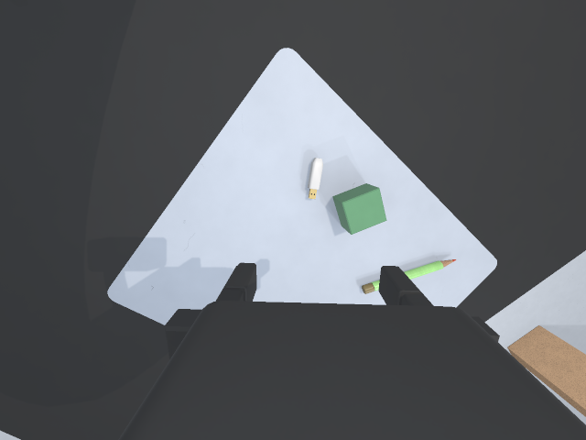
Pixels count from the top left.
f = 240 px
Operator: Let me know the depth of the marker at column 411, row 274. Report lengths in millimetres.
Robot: roughly 340 millimetres
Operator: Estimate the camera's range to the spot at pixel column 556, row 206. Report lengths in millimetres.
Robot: roughly 361 millimetres
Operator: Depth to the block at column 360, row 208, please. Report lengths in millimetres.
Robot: roughly 271 millimetres
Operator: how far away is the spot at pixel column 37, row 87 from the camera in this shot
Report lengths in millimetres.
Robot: roughly 221 millimetres
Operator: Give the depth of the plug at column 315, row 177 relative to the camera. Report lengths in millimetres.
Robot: roughly 276 millimetres
